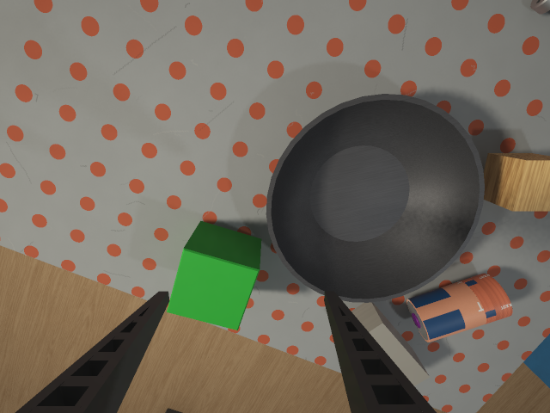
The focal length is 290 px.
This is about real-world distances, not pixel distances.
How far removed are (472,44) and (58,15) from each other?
0.25m

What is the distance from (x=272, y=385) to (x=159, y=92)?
5.416 feet

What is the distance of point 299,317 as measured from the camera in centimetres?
24.4

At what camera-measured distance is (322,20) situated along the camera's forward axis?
0.582 ft

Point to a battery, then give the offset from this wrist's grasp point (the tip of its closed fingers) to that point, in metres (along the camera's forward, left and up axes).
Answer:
(459,307), offset (0.088, -0.144, -0.035)

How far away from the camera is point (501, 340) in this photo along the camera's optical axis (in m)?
0.26

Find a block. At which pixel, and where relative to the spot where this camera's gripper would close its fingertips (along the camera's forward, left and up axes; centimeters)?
[216, 275], offset (5.5, 2.4, -0.5)

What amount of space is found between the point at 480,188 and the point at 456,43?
0.302 feet

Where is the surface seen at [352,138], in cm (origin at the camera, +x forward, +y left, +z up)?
(19.1, -5.1, 4.5)

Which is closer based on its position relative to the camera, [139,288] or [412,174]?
[412,174]

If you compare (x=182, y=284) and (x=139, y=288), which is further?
(x=139, y=288)

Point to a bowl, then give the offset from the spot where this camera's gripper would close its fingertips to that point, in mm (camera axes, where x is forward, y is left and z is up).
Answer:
[375,198], offset (87, -83, 43)

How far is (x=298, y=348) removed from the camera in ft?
0.83

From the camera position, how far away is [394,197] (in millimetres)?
209

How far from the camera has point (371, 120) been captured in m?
0.18

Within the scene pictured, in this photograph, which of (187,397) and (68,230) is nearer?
(68,230)

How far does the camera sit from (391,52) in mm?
184

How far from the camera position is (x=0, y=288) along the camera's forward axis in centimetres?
130.0

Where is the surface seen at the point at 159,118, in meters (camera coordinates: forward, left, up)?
(0.193, 0.076, 0.058)

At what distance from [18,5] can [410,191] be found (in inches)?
10.69
